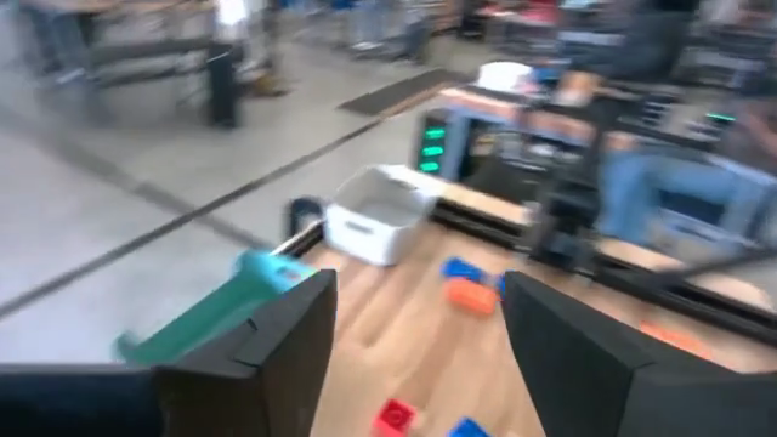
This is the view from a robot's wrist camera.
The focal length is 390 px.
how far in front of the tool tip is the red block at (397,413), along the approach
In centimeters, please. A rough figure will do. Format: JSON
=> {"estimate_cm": 21}
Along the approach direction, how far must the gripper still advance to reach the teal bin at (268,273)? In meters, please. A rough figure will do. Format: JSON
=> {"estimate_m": 0.36}
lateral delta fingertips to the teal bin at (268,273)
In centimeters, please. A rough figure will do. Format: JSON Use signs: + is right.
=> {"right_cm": -17}
